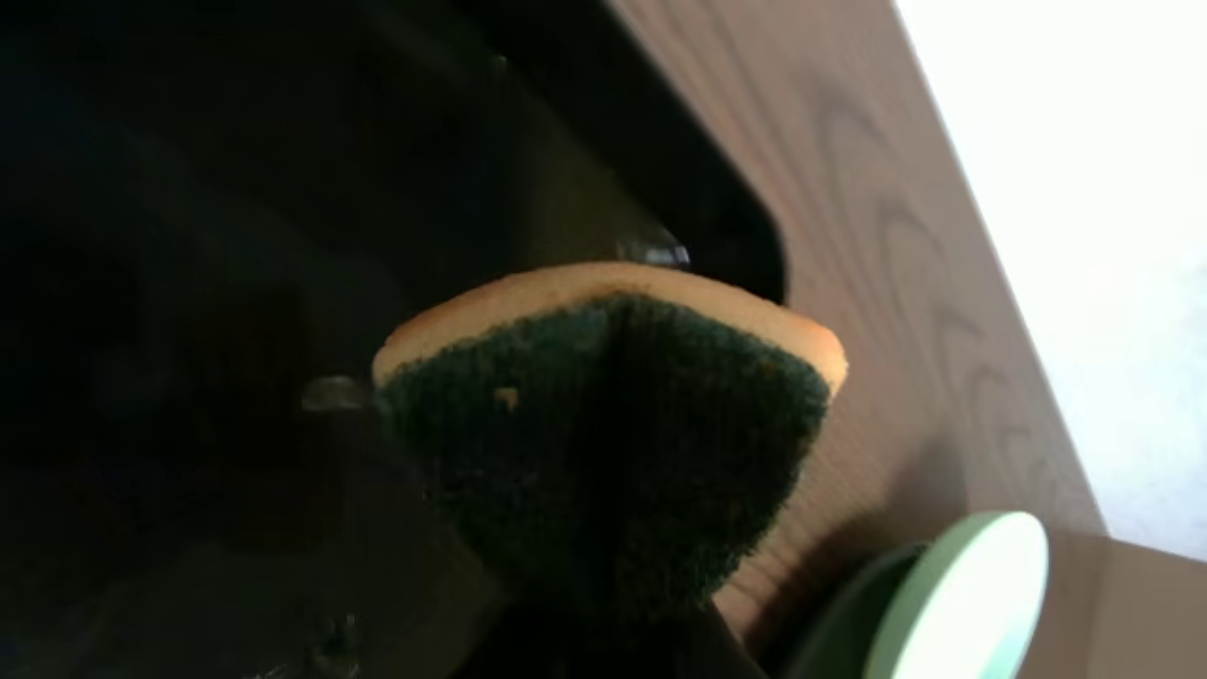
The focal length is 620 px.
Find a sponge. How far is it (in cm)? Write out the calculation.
Location: (606, 393)
Edge pixels: (509, 585), (655, 268)
Span in the image = sqrt((655 - 509)^2 + (585 - 268)^2) = 349 px
True span ≈ 4.0 cm
Distance = focal length * true span / span in the image = 620 * 4.0 / 349 = 7.1 cm
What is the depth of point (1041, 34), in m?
0.307
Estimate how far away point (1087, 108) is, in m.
0.333
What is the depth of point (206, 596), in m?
0.129
